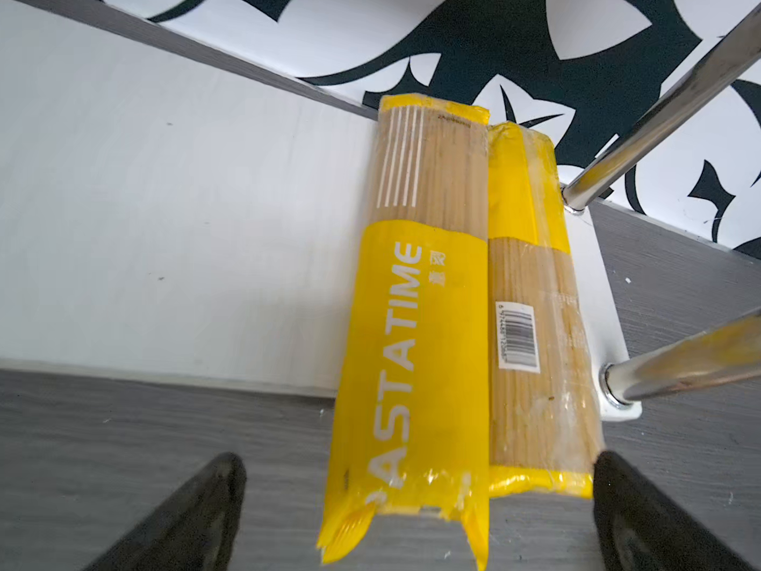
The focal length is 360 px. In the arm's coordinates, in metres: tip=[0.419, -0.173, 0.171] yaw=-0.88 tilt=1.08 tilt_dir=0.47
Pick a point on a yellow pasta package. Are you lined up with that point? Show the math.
Yellow pasta package: pixel (409, 456)
Where the gripper would land if lowered vertically: (347, 491)
Gap right in the image ≈ 0.024 m
Gap up in the image ≈ 0.012 m
Image right, in the arm's axes = (cos(yaw), sin(yaw)) = (cos(-0.88), sin(-0.88)) = (0.637, -0.771)
Image up, in the arm's axes = (-sin(yaw), cos(yaw)) = (0.771, 0.637)
Move = gap right × image right + gap up × image up = 0.024 × (0.637, -0.771) + 0.012 × (0.771, 0.637) = (0.025, -0.011) m
New position = tip + move = (0.419, -0.173) + (0.025, -0.011) = (0.444, -0.184) m
Length of the move = √(0.025² + (-0.011)²) = 0.027 m
Lined up (within 0.02 m)? 0.027 ≥ 0.02, so no
